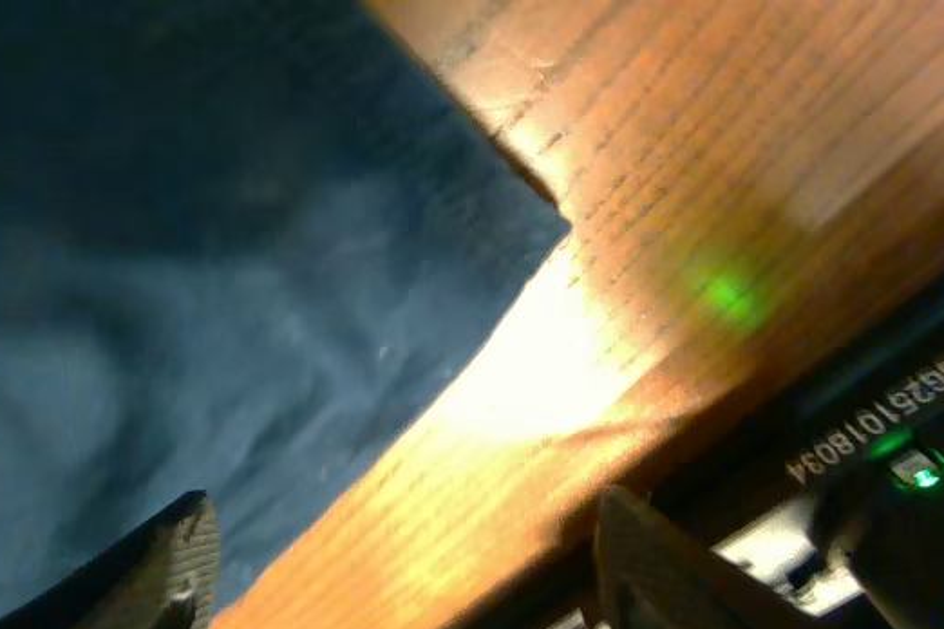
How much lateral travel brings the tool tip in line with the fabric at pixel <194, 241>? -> Estimate: 4.2 cm to the left.
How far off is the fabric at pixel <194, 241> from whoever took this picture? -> Approximately 11.7 cm.
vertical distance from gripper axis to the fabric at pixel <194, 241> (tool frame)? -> Target offset 3.7 cm up.
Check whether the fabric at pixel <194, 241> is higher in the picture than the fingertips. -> Yes.
